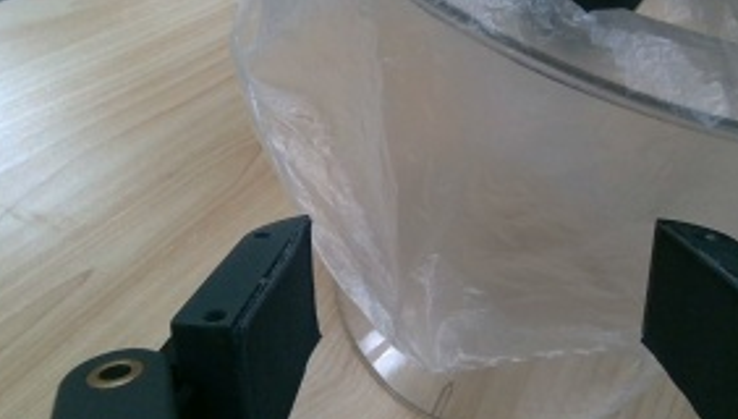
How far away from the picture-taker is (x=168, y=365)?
74 millimetres

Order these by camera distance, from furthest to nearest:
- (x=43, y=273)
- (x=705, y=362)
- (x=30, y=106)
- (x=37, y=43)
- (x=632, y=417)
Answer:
(x=37, y=43), (x=30, y=106), (x=43, y=273), (x=632, y=417), (x=705, y=362)

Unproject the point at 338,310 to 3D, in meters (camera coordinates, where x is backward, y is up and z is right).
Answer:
(-0.232, -0.041, -0.011)

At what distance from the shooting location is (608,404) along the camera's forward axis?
21.3 centimetres

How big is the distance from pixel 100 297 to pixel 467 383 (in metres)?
0.144

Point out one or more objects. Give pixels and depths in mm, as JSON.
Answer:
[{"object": "bowl", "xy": [506, 396], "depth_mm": 213}]

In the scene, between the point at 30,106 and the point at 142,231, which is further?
the point at 30,106

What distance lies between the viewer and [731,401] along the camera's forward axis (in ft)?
0.234

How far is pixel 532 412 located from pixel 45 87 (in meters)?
0.278

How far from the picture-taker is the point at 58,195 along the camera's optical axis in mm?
259

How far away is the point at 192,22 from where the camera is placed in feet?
1.165

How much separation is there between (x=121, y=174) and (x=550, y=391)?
0.687ft

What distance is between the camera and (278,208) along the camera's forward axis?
265 millimetres

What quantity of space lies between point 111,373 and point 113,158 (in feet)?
0.734

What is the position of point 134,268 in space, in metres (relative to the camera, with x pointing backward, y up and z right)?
(-0.238, -0.024, -0.092)

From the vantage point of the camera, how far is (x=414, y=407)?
0.207 meters

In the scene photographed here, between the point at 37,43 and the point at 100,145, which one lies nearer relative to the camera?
the point at 100,145

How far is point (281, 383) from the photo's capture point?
0.283 feet
